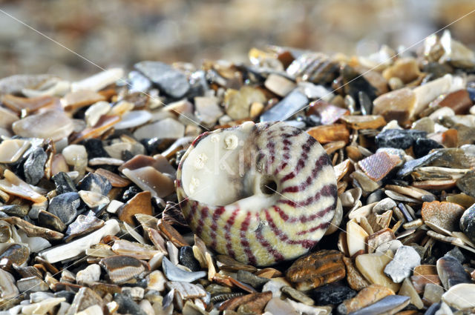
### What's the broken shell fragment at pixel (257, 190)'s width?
1.5 centimetres

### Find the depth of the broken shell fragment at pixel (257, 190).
8.5 centimetres

